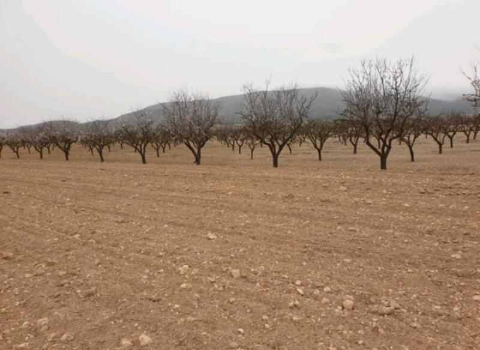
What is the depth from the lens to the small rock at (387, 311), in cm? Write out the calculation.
Edge pixels: (379, 311), (394, 311)
True size parallel to the image plane ≈ 15.2 cm
Size in pixels = 394 - 379 = 15 px
Focal length ≈ 340 px
Distance from the camera = focal length * true size / size in pixels = 340 * 15.2 / 15 = 344.5 cm
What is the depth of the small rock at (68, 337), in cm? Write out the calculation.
Edge pixels: (60, 340), (73, 335)
True size parallel to the image plane ≈ 13.0 cm
Size in pixels = sqrt((73 - 60)^2 + (340 - 335)^2) = 14 px
Distance from the camera = focal length * true size / size in pixels = 340 * 13.0 / 14 = 315.7 cm
